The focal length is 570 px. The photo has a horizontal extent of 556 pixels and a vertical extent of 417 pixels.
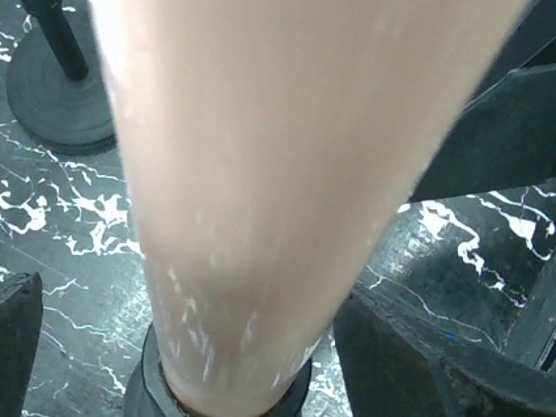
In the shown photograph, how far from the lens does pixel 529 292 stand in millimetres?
414

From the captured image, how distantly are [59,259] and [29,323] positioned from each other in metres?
0.26

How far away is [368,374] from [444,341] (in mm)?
28

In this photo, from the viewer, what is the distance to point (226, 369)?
10.0 cm

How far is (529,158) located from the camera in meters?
0.20

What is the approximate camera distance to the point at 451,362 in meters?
0.09

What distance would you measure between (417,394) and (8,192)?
14.10 inches

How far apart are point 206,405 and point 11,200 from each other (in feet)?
1.05

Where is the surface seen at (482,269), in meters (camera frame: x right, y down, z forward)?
(0.138, 0.043, 0.413)

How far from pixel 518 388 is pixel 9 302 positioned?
0.10 metres

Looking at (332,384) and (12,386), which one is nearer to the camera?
(12,386)

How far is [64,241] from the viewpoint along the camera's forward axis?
379 millimetres

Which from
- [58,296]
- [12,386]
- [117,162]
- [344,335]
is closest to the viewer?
[12,386]

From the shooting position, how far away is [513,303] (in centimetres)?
41.1

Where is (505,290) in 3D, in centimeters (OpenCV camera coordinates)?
(15.4, 5.7, 41.2)

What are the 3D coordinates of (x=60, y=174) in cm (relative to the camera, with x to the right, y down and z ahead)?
(-15.6, -2.5, 38.9)

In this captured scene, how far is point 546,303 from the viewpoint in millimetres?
414

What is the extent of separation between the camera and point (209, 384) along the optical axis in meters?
0.11

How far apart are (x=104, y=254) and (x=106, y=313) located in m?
0.04

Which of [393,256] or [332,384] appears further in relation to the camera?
[393,256]

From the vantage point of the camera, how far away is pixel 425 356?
95mm

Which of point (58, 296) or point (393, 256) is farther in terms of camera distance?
point (393, 256)

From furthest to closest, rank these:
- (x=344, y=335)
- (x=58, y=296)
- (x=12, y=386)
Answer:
(x=58, y=296), (x=344, y=335), (x=12, y=386)
